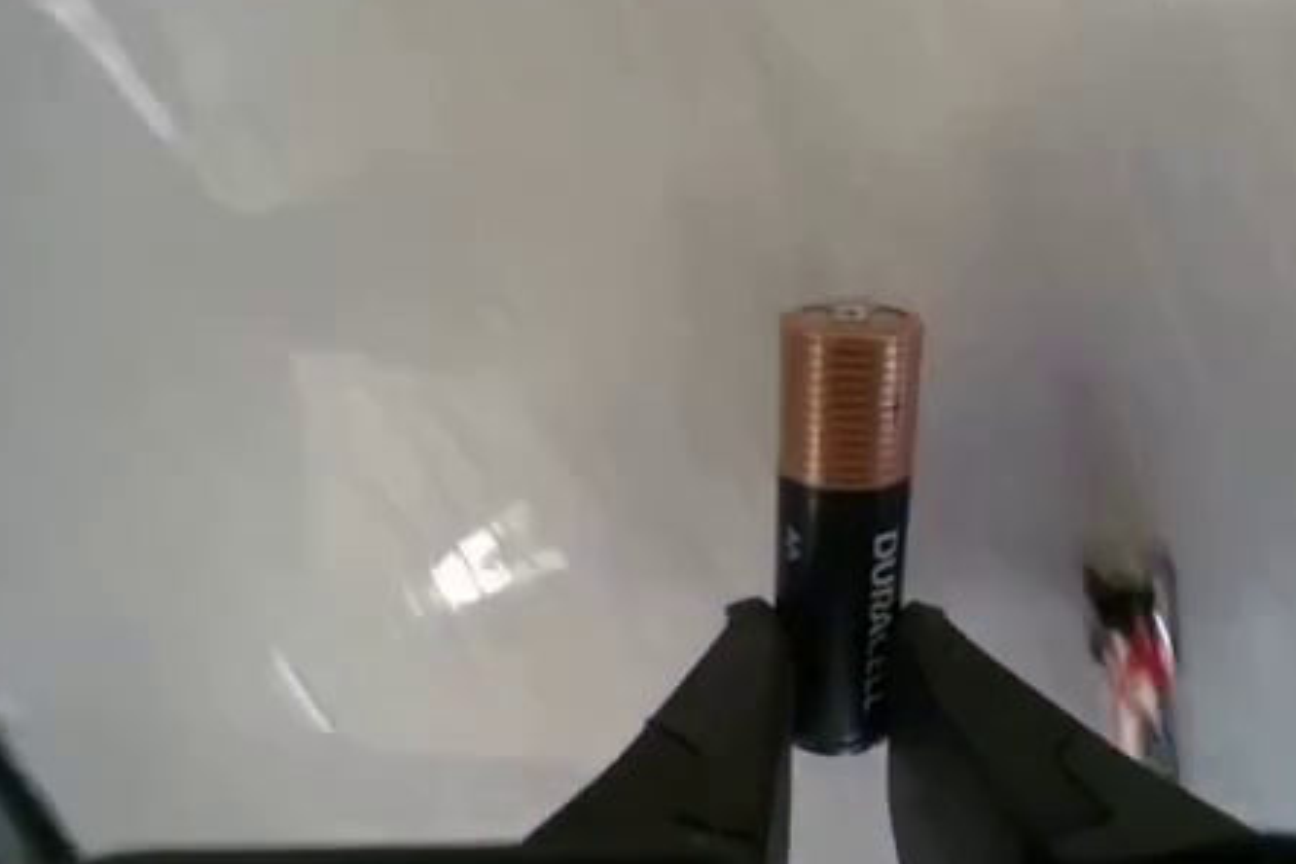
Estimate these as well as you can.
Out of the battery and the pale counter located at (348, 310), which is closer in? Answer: battery
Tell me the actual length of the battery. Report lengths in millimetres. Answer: 46
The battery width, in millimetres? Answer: 13
